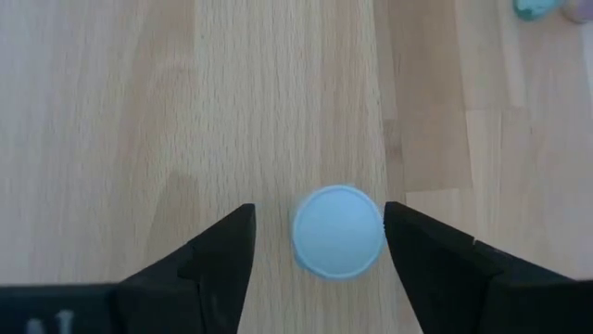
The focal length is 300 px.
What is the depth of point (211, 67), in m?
0.147
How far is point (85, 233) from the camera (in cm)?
13.6
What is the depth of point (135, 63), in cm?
14.5
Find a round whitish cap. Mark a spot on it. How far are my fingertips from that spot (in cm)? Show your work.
Where the fingertips would meet: at (325, 216), depth ≈ 10.9 cm
Round whitish cap: at (338, 231), depth ≈ 8.3 cm
Ahead = object depth - fingertip depth = 8.3 - 10.9 = -2.6 cm
Right of the fingertips ≈ 0.1 cm
Down from the fingertips ≈ 0.0 cm
Straight-line distance = √(ahead² + right² + down²) = √((-2.6)² + 0.1² + 0.0²) = 2.6 cm
